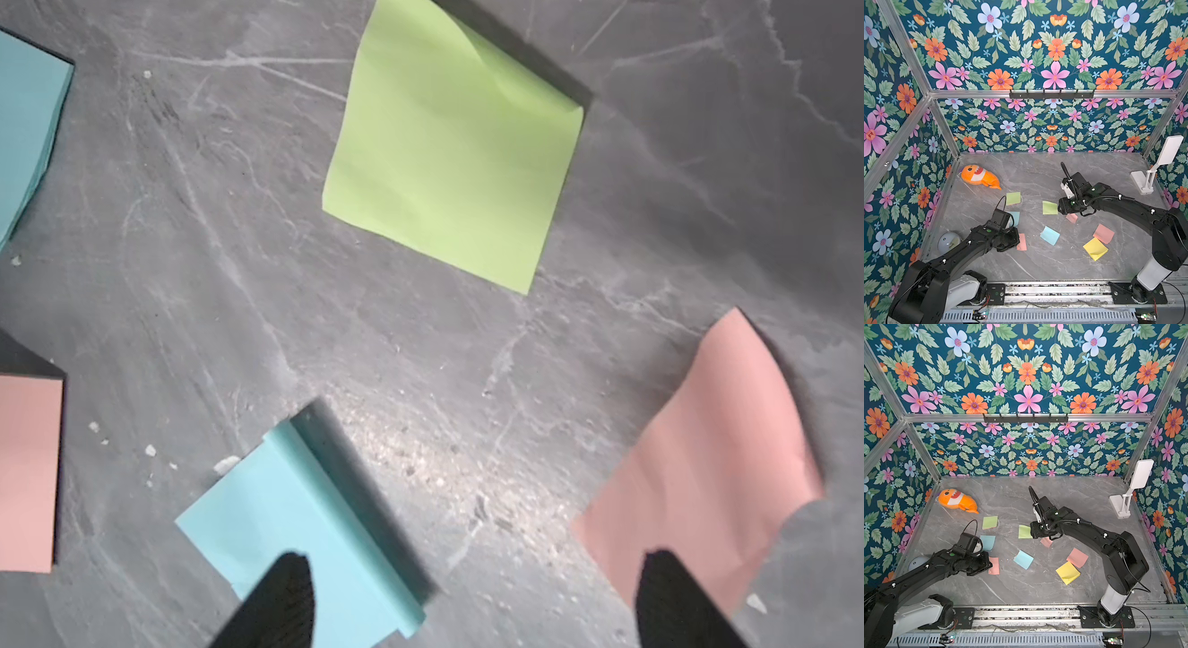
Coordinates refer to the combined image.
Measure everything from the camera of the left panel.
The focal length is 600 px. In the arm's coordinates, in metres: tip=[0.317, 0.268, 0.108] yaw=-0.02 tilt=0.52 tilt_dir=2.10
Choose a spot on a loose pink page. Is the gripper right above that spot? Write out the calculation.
Loose pink page: pixel (707, 463)
Spot straight below the gripper: (548, 410)
Offset right in the picture ≈ 0.044 m
Offset up in the picture ≈ -0.006 m
Picture right, in the arm's axes = (cos(yaw), sin(yaw)) = (cos(-0.02), sin(-0.02)) = (1.000, -0.020)
Picture up, in the arm's axes = (-sin(yaw), cos(yaw)) = (0.020, 1.000)
Move = offset right · picture right + offset up · picture up = 0.044 · (1.000, -0.020) + (-0.006) · (0.020, 1.000) = (0.044, -0.007) m
Target = tip + move = (0.317, 0.268) + (0.044, -0.007) = (0.361, 0.261) m
Distance to move = √(0.044² + (-0.007)²) = 0.045 m
Lined up (within 0.02 m)? 0.045 ≥ 0.02, so no
